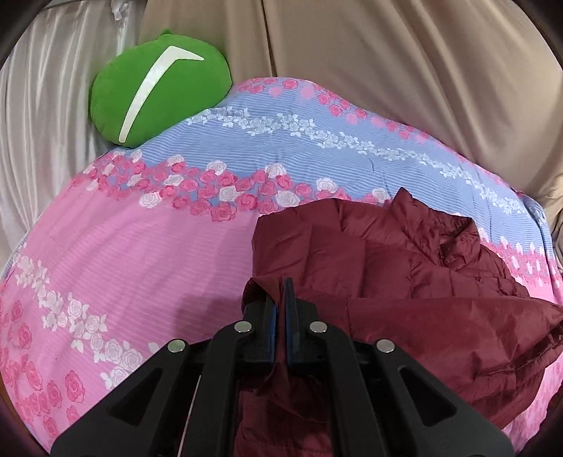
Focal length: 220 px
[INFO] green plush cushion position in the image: (155, 94)
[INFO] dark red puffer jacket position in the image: (415, 267)
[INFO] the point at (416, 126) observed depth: 0.468 m
